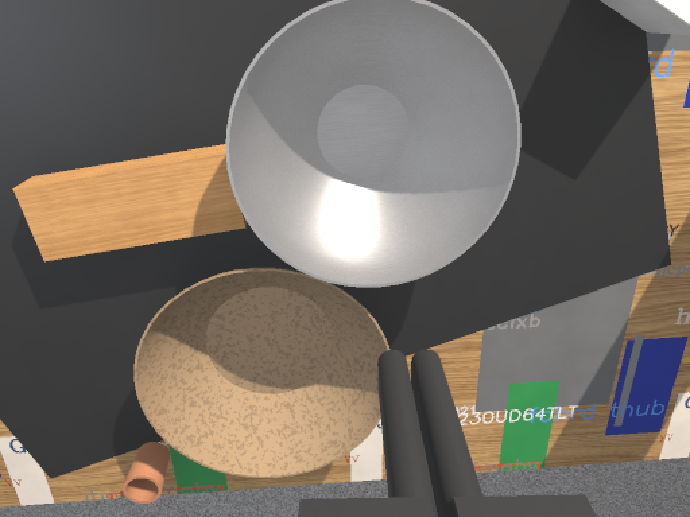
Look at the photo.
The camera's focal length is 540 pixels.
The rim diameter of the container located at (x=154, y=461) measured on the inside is 0.025 m.
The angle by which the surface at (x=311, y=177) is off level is 44 degrees.
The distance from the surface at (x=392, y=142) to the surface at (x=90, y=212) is 0.204 m.
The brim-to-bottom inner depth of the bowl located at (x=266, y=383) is 0.051 m.
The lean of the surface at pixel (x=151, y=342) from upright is 29 degrees.
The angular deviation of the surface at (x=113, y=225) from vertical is 90 degrees.
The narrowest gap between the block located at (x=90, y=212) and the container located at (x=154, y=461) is 0.188 m.
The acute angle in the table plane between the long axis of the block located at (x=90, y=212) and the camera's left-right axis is 9 degrees.
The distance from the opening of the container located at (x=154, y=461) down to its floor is 0.032 m.
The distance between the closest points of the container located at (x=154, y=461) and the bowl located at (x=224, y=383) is 0.050 m.
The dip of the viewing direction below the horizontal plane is 65 degrees.
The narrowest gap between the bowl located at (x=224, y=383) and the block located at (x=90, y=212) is 0.027 m.
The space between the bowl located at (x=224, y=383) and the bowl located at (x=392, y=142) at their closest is 0.010 m.
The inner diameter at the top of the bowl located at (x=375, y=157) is 0.164 m.
